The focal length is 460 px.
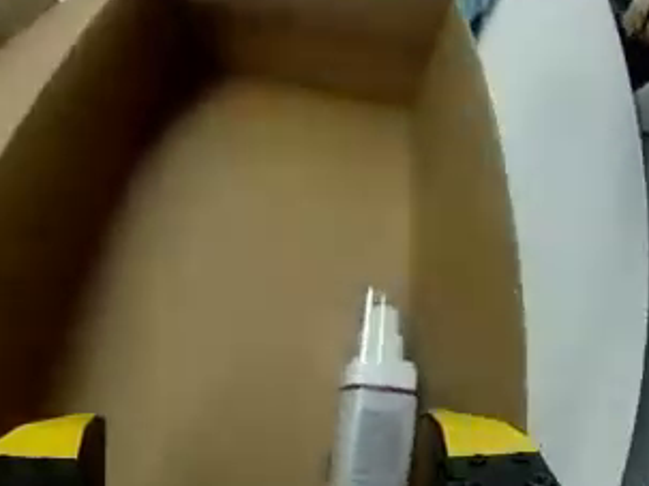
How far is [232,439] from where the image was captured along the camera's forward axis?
16.0cm

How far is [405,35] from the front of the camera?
22.2 centimetres

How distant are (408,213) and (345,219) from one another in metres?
0.033

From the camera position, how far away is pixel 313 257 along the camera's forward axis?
0.205 m

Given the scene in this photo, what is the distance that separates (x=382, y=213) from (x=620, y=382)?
168mm

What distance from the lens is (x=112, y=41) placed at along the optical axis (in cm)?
16.3

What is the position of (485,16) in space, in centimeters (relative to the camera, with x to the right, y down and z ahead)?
(15.5, -20.2, 36.1)

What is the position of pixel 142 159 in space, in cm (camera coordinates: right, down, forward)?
(-9.2, -4.3, 21.5)

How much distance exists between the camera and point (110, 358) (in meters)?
0.165

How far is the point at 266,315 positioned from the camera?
0.188 m

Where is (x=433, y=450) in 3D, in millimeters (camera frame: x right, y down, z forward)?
(28, 50, 100)

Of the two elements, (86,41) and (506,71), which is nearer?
(86,41)

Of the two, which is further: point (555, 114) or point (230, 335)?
point (555, 114)

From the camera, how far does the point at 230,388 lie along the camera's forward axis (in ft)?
0.556

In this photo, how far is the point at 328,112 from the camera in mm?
253

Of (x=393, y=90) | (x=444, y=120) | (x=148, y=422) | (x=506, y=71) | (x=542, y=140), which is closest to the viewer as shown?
(x=148, y=422)

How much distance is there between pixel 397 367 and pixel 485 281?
0.155 feet

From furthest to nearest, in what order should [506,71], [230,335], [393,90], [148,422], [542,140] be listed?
[506,71] → [542,140] → [393,90] → [230,335] → [148,422]

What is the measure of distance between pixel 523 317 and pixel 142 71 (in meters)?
0.196

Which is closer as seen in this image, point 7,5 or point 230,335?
point 230,335

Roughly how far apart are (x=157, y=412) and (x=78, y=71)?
135 millimetres

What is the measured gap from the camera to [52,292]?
0.153 m

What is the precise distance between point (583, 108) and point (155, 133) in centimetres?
32.6
